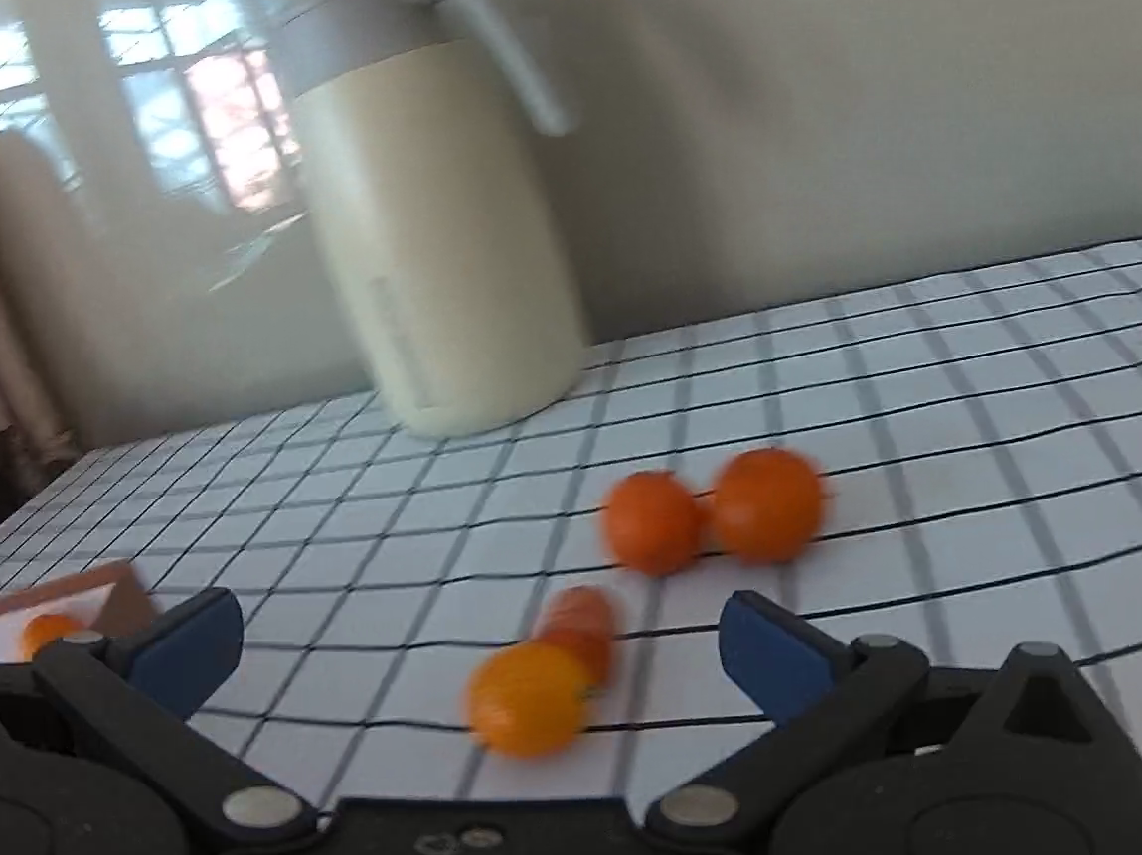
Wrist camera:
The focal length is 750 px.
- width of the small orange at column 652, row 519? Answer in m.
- Approximately 0.037 m.
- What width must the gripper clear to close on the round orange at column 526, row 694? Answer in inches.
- Approximately 1.4 in.
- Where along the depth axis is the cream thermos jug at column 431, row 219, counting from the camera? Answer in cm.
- Its depth is about 38.8 cm.
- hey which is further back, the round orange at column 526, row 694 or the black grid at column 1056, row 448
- the black grid
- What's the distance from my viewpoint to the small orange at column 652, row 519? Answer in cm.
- Around 25.7 cm.
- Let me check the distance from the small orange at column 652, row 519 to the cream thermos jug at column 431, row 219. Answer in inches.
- I'd say 8.4 in.
